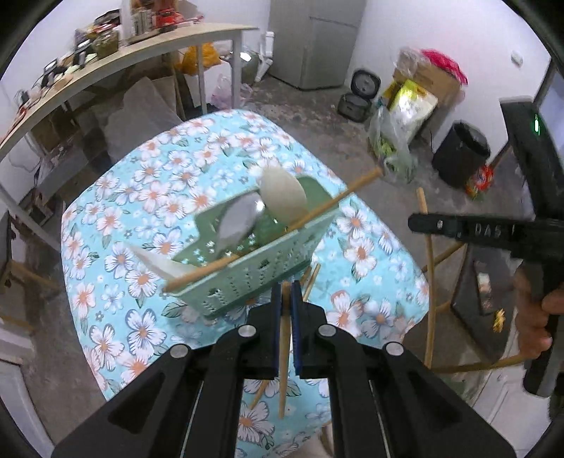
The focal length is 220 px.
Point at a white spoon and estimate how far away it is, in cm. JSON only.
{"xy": [282, 194], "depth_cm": 18.0}
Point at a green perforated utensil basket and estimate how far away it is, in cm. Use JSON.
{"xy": [254, 261], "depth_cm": 19.4}
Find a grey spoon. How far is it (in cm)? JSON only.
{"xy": [236, 222], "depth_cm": 19.9}
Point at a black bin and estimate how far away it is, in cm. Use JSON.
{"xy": [460, 155], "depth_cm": 106.0}
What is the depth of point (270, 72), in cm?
172.2
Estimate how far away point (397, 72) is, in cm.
110.7
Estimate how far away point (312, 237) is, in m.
0.233
